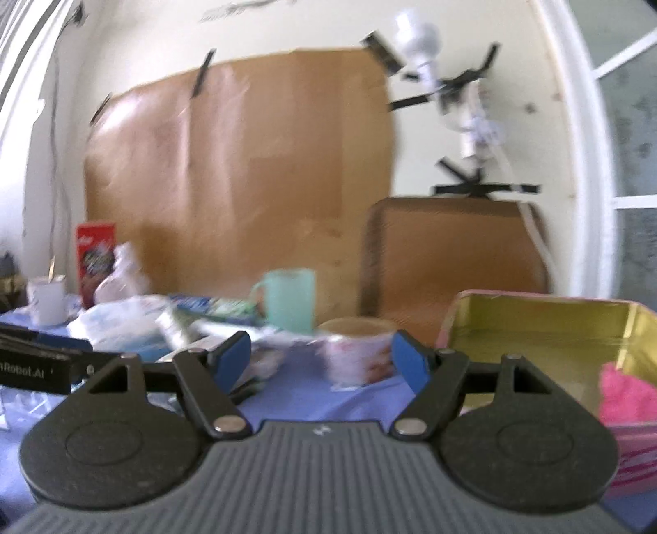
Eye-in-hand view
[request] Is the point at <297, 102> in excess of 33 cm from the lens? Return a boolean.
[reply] true
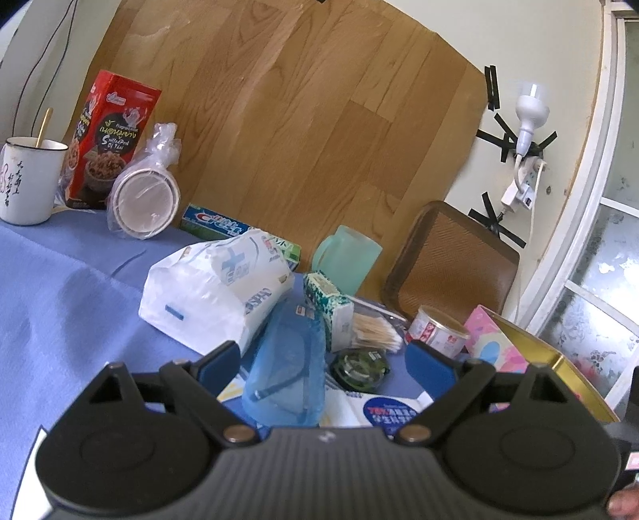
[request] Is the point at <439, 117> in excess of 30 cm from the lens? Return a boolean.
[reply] true
